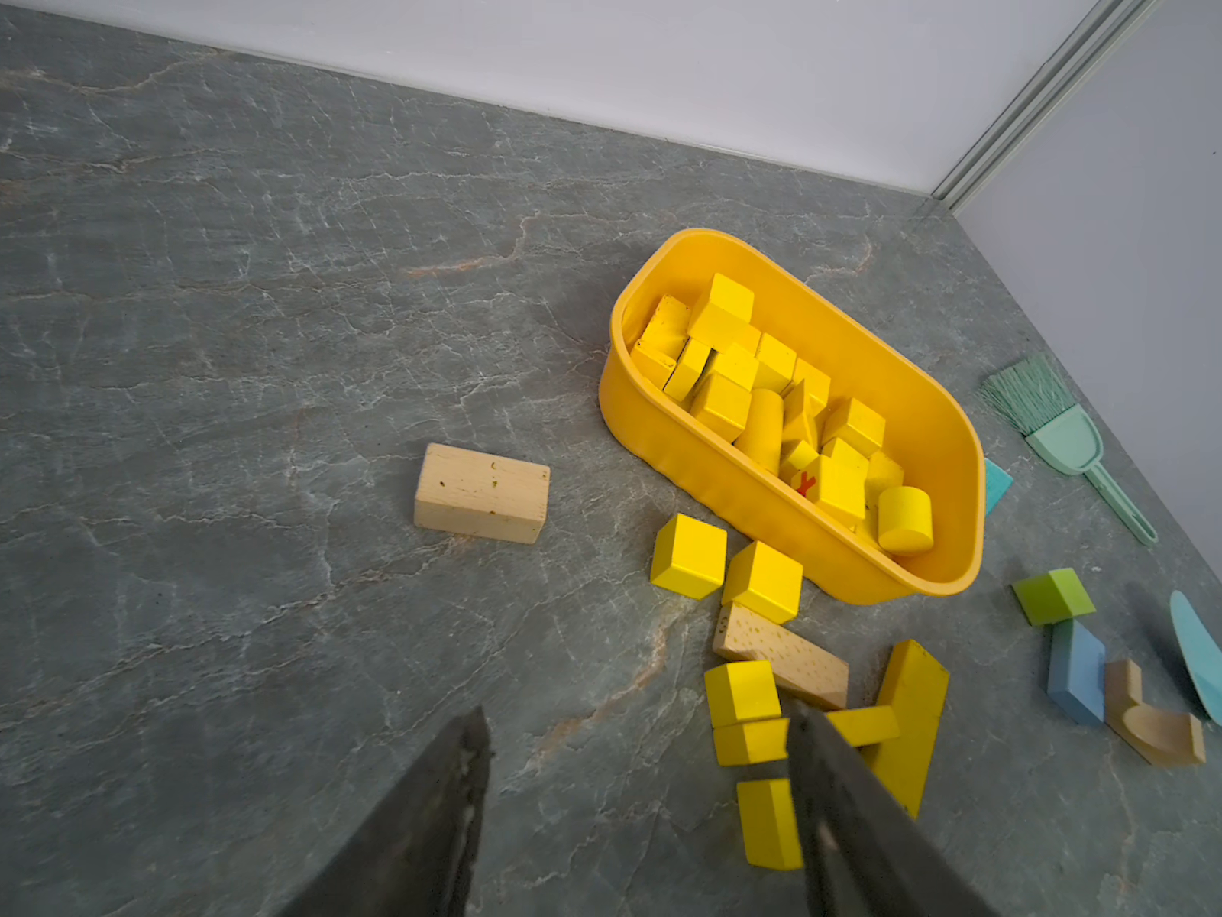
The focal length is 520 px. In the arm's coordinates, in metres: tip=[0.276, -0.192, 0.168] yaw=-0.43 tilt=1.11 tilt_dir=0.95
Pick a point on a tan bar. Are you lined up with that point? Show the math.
Tan bar: at (777, 656)
Going straight down, the gripper lands at: (491, 791)
Gap right in the image ≈ 0.139 m
Gap up in the image ≈ 0.058 m
Image right, in the arm's axes = (cos(yaw), sin(yaw)) = (cos(-0.43), sin(-0.43)) = (0.909, -0.417)
Image up, in the arm's axes = (-sin(yaw), cos(yaw)) = (0.417, 0.909)
Move = gap right × image right + gap up × image up = 0.139 × (0.909, -0.417) + 0.058 × (0.417, 0.909) = (0.151, -0.005) m
Target = tip + move = (0.276, -0.192) + (0.151, -0.005) = (0.427, -0.197) m
Length of the move = √(0.151² + (-0.005)²) = 0.151 m
Lined up (within 0.02 m)? 0.151 ≥ 0.02, so no
